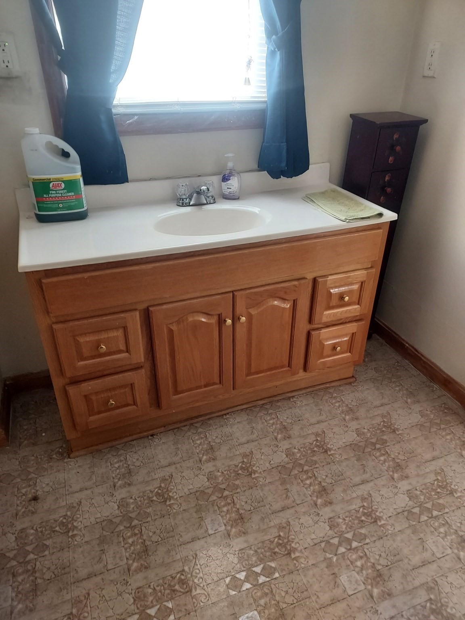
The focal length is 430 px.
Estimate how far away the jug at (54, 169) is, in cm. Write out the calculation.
Edge pixels: (35, 128), (54, 222)
Real span ~ 31.1 cm
Span in the image = sqrt((54 - 35)**2 + (222 - 128)**2) = 96 px
Distance from the camera = focal length * real span / span in the image = 430 * 31.1 / 96 = 139.3 cm
